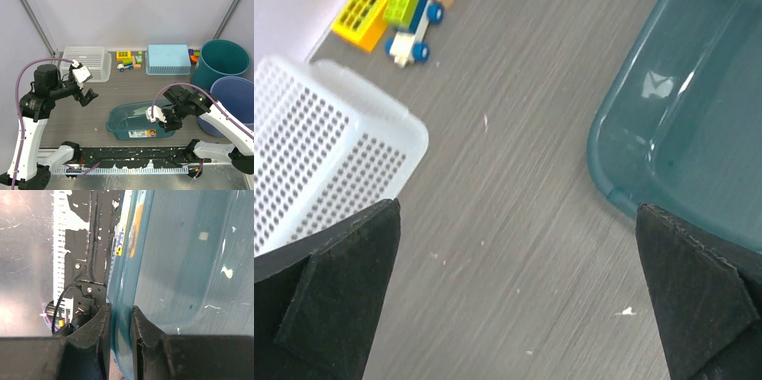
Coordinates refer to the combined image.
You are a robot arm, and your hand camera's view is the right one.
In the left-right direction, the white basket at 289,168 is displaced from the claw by 28 centimetres left.
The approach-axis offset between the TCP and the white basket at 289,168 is 22 centimetres.
